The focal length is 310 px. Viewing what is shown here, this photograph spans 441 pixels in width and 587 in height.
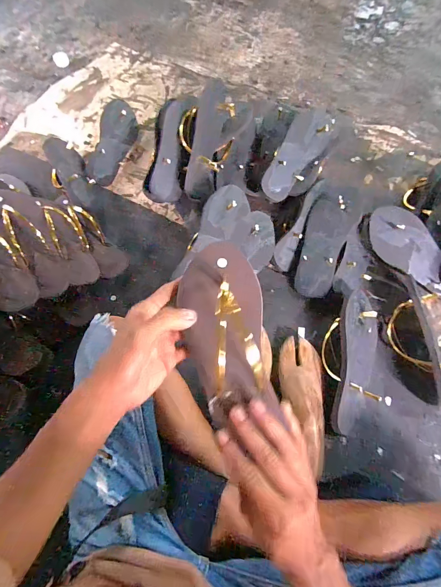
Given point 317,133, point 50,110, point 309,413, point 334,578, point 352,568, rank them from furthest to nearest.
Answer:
1. point 50,110
2. point 317,133
3. point 309,413
4. point 352,568
5. point 334,578

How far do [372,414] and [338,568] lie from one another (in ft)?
0.963

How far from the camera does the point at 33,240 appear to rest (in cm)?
62.8

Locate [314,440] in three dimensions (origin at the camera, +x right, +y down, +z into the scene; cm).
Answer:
(15.0, 23.3, 48.9)

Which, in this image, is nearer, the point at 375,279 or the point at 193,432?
the point at 193,432

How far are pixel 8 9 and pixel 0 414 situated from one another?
1.500 m

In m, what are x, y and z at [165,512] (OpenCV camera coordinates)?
(-0.076, 0.301, 0.424)

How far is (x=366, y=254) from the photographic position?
668 mm

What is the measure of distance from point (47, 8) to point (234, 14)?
2.583 ft

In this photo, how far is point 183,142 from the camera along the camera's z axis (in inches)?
26.65

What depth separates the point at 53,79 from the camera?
992mm

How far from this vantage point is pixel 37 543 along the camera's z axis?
0.973 ft

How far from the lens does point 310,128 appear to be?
0.717m

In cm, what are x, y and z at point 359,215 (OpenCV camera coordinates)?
(29.7, -16.6, 65.9)

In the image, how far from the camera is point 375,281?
658 mm

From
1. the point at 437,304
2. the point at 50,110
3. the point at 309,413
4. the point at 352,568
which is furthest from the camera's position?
the point at 50,110

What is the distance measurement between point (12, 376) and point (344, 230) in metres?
0.759

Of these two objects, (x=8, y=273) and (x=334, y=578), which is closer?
(x=334, y=578)

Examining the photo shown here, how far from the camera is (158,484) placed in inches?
17.29

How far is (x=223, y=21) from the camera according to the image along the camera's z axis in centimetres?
102.9

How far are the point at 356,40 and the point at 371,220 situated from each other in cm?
79.5

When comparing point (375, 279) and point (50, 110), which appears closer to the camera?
point (375, 279)

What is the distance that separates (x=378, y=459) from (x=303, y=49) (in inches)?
47.27
